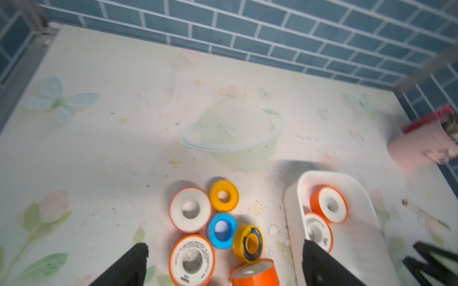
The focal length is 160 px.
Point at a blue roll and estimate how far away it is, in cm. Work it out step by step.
Location: (223, 225)
Endpoints: (207, 226), (234, 233)
Apparent span = sqrt((234 - 207)^2 + (233 - 226)^2) = 28 px
Real span: about 4.9 cm
Distance = focal length * real span / apparent span = 160 * 4.9 / 28 = 28.0 cm
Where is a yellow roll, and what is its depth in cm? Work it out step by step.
Location: (248, 235)
Endpoints: (233, 240), (262, 246)
Apparent span = sqrt((262 - 233)^2 + (246 - 240)^2) = 30 px
Real span: about 5.3 cm
Distance = focal length * real span / apparent span = 160 * 5.3 / 30 = 28.3 cm
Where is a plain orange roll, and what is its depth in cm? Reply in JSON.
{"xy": [258, 274], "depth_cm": 22.8}
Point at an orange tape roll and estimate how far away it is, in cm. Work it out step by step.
Location: (328, 203)
Endpoints: (321, 217), (339, 192)
Apparent span = sqrt((339 - 321)^2 + (217 - 192)^2) = 31 px
Real span: about 6.7 cm
Distance = focal length * real span / apparent span = 160 * 6.7 / 31 = 34.6 cm
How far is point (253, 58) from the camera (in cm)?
52.8
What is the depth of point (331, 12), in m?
0.429
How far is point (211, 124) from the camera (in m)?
0.378
